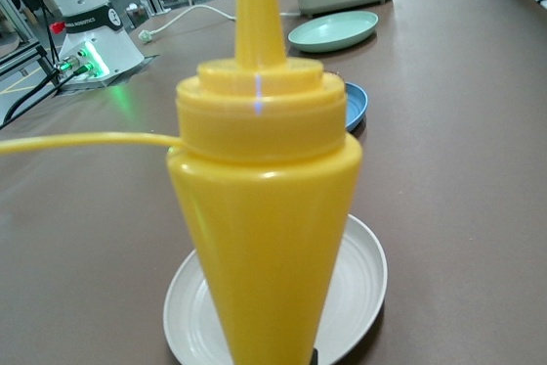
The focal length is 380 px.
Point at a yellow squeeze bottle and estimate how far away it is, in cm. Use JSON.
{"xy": [264, 172], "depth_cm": 7.6}
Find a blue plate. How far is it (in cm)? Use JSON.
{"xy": [357, 95], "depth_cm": 56.8}
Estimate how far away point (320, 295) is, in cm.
9.4
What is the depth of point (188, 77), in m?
0.845
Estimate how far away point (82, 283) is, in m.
0.416
